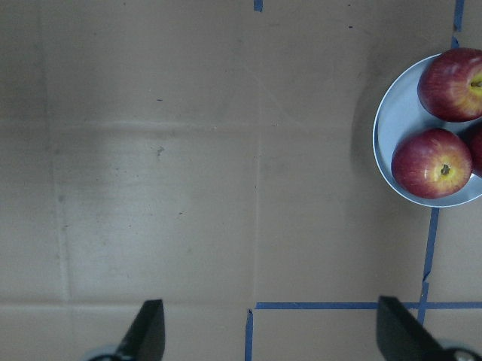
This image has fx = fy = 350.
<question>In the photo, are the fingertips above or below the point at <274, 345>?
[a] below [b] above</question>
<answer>b</answer>
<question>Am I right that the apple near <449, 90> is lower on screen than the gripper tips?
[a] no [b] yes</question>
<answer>a</answer>
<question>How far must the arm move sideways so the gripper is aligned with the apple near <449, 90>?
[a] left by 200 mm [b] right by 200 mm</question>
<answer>b</answer>
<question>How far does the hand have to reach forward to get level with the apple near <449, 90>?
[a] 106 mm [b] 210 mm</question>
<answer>b</answer>
